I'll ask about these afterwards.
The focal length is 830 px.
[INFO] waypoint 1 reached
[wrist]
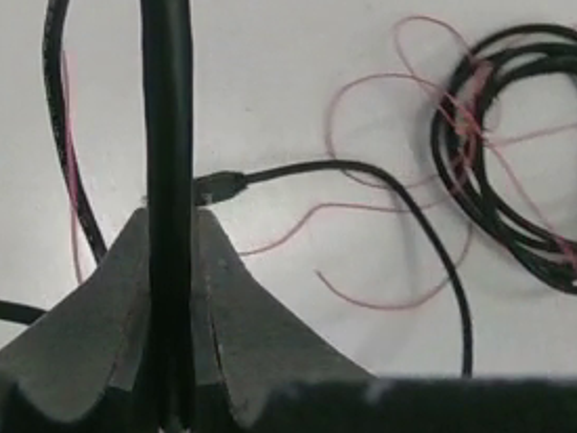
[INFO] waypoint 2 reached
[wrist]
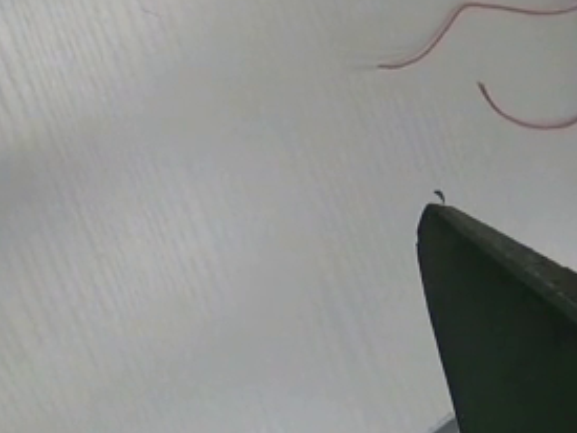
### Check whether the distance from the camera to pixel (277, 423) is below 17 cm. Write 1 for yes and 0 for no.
0

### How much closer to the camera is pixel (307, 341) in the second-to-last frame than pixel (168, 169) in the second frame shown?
20.2 cm

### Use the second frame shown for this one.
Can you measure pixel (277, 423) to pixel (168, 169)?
11.2 cm

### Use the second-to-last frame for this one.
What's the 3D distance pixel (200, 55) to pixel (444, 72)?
15.1 cm

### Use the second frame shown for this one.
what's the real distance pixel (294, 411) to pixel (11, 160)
15.2 cm

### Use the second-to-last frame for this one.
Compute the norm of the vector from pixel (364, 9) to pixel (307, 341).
42.0 cm

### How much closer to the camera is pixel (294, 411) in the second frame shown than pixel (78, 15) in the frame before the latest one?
8.7 cm

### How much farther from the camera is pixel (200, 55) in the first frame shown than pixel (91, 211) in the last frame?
16.9 cm

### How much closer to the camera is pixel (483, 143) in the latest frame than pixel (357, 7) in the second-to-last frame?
11.3 cm

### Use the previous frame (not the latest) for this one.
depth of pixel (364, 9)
48.3 cm

